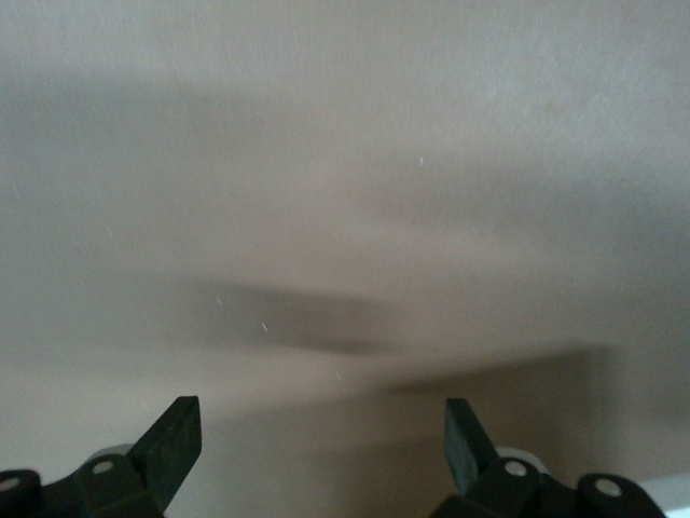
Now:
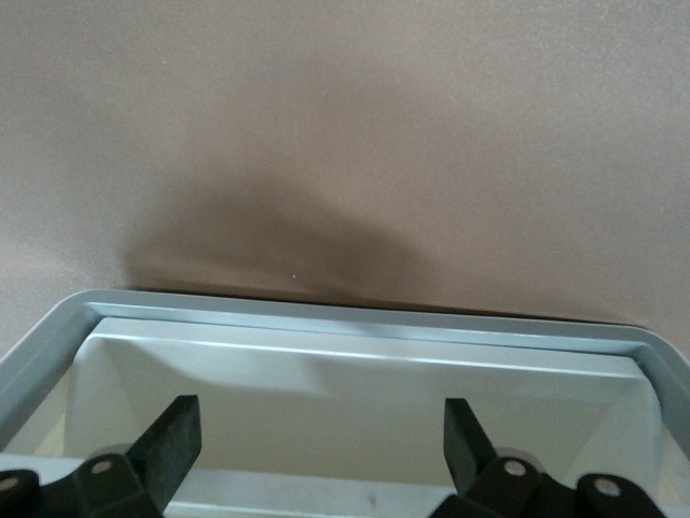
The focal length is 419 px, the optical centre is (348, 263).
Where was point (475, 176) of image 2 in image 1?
hidden
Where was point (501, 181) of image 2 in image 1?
hidden
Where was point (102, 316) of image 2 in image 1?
out of view
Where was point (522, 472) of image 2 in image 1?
on the gripper
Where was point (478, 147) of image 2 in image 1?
hidden
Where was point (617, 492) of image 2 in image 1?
on the gripper
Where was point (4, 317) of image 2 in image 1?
out of view
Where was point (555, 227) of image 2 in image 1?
hidden
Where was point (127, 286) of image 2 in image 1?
out of view
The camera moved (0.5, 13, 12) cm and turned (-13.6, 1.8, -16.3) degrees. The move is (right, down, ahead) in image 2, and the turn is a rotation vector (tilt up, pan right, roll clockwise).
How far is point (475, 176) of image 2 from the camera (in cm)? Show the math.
Same point in image 1: hidden, so can't triangulate
Depth by eye ≈ 16.3 cm
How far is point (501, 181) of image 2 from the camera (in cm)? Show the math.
Same point in image 1: hidden, so can't triangulate
Depth by eye ≈ 16.3 cm
